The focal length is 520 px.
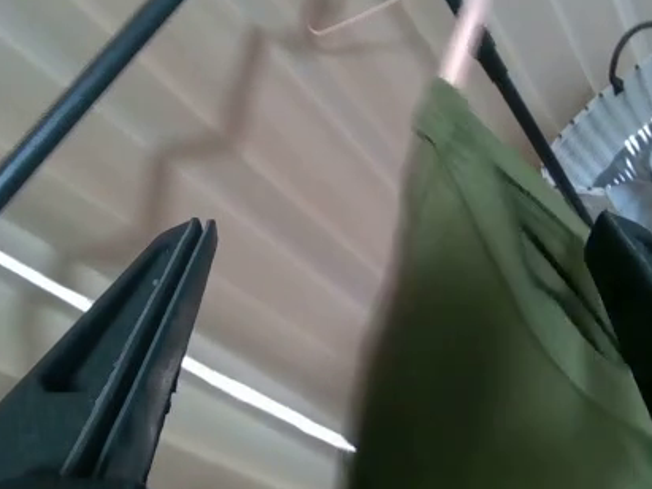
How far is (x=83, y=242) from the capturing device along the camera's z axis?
0.621 m

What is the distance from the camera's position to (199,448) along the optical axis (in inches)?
30.42

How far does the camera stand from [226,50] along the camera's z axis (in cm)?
67.9

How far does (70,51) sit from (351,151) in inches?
15.29

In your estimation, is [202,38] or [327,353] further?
[327,353]

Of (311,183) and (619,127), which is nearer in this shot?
(311,183)

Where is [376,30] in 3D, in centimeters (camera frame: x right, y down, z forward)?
(8.0, -32.9, 79.6)

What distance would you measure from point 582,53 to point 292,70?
0.748m

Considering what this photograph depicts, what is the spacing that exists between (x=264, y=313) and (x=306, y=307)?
7.2 cm

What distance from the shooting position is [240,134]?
70.8 cm

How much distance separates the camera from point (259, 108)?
28.26 inches

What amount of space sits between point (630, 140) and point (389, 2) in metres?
0.546

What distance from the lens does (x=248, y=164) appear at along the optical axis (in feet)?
2.365

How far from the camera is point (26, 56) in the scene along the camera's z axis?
0.557 m

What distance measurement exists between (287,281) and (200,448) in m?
0.281

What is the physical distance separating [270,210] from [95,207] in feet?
0.741

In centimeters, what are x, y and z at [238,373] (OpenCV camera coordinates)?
(-12.4, 18.7, 74.7)

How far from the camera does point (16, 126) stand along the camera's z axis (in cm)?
56.6

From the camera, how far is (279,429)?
0.812 meters

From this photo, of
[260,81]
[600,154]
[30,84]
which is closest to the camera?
[30,84]

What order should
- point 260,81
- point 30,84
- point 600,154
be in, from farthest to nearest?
1. point 600,154
2. point 260,81
3. point 30,84

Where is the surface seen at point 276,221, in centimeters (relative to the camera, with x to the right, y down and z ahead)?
(-6.9, -3.2, 75.2)

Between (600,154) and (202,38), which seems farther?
(600,154)
